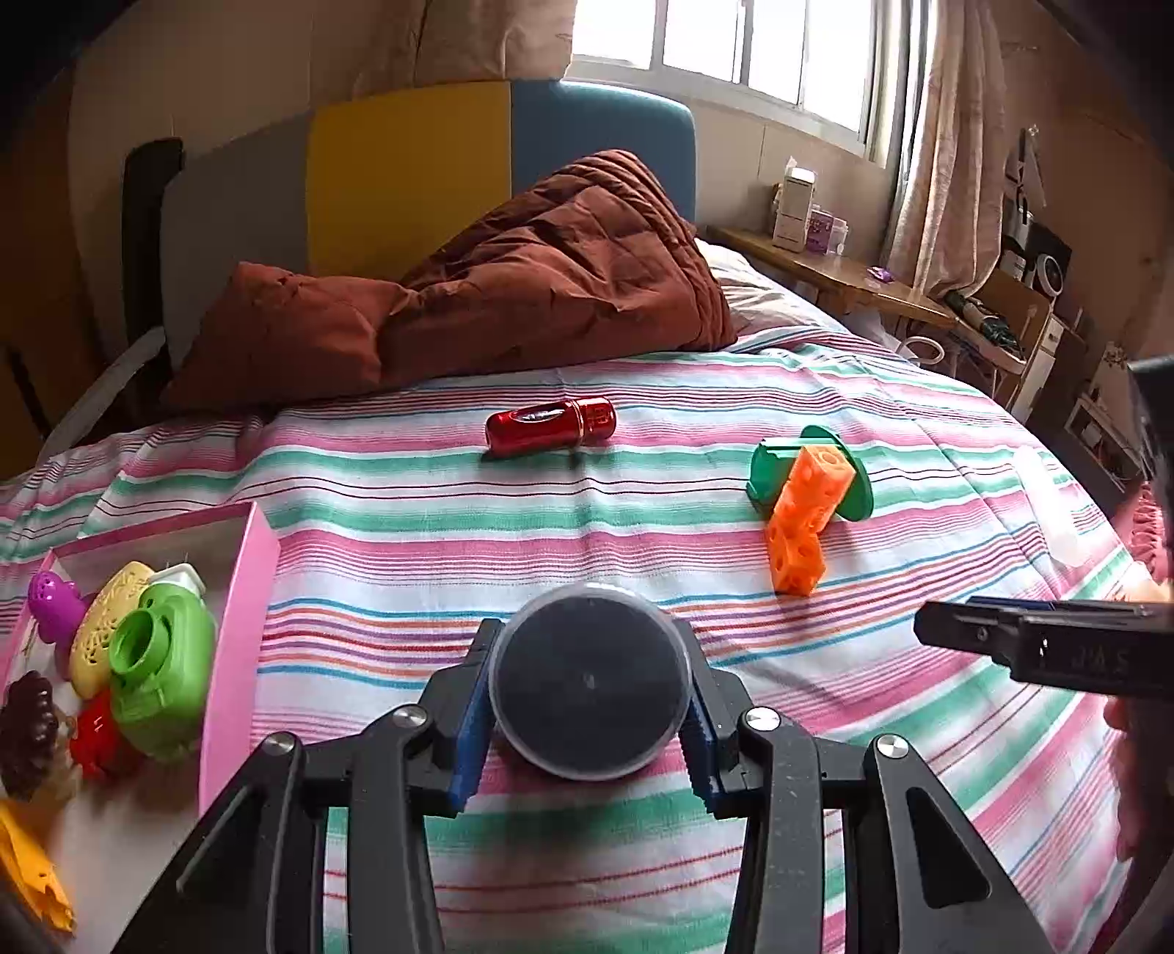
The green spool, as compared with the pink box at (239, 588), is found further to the right in the image.
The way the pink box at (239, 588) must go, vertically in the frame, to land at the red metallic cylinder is up.
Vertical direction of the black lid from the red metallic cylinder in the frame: down
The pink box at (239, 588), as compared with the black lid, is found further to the left in the image.
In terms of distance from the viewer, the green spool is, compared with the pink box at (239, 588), farther.
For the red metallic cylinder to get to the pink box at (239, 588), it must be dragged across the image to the left.
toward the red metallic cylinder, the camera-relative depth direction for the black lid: farther
